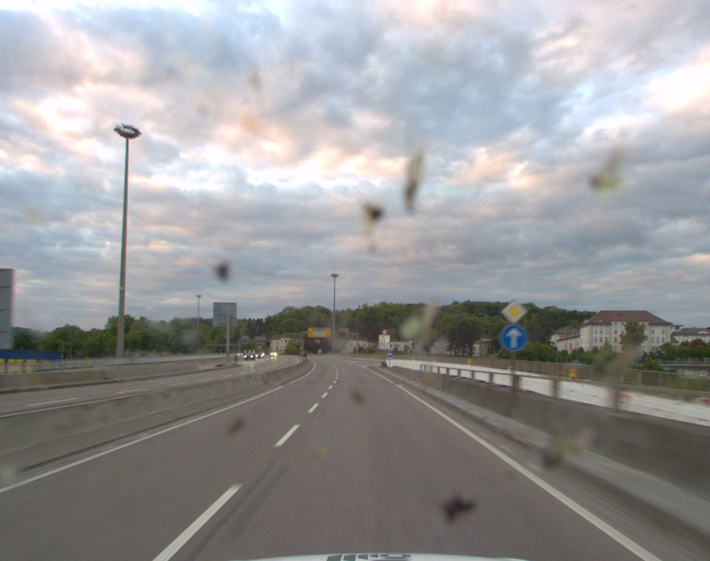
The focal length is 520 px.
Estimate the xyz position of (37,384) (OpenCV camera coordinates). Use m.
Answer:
(-14.66, 4.80, 23.84)

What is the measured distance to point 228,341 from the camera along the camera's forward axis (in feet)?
219

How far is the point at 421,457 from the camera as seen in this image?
7707 millimetres

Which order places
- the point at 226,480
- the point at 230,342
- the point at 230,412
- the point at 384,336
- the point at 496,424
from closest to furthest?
the point at 226,480, the point at 496,424, the point at 230,412, the point at 384,336, the point at 230,342

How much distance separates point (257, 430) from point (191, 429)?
1579 millimetres

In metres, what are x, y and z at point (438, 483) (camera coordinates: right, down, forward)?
(1.05, 2.47, 6.12)

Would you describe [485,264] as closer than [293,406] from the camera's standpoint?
Yes

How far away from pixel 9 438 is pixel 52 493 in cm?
283

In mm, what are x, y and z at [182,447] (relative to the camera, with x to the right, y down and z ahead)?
(-3114, 2983, 9134)

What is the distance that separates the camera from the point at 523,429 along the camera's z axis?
31.0ft

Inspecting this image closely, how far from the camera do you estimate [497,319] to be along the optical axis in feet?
39.0

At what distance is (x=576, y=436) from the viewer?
7.75 m

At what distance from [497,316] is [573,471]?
19.2 ft

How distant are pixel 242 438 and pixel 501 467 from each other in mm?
5294

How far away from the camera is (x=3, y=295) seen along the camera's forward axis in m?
23.3

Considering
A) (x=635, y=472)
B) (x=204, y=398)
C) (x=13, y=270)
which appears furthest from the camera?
(x=13, y=270)

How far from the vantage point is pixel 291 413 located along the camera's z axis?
48.2ft

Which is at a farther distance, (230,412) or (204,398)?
(204,398)

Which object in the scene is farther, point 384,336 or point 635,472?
point 384,336

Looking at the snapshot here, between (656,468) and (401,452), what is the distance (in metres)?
3.85

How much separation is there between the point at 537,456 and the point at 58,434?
27.6ft

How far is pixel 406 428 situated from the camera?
11.2 meters

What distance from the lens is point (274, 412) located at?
15200mm
